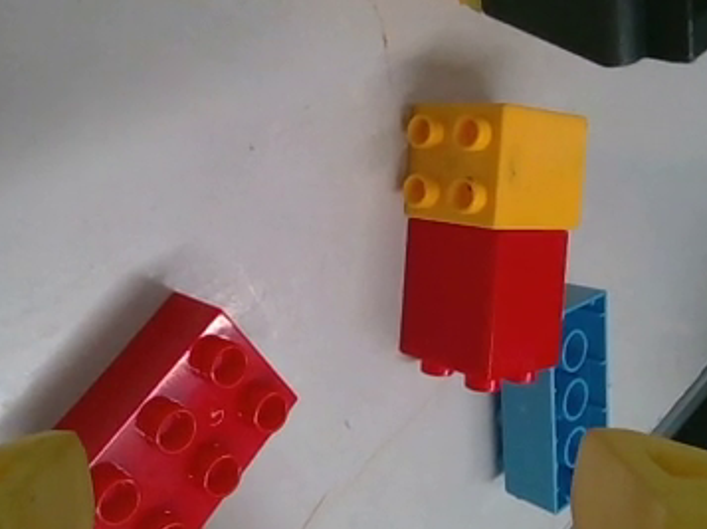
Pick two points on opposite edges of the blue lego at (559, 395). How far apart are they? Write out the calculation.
Physical size ~ 7.0 cm
Endpoints: (511, 495), (607, 297)
Apparent size = sqrt((607 - 511)**2 + (495 - 297)**2) = 220 px
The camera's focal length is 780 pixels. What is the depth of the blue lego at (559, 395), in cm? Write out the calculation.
Distance = focal length * physical size / apparent size = 780 * 7.0 / 220 = 24.8 cm
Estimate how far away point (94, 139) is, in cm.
15.9
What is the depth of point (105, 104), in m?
0.160
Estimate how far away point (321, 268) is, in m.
0.200
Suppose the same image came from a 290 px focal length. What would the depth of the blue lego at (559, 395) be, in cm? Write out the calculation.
Distance = focal length * physical size / apparent size = 290 * 7.0 / 220 = 9.2 cm
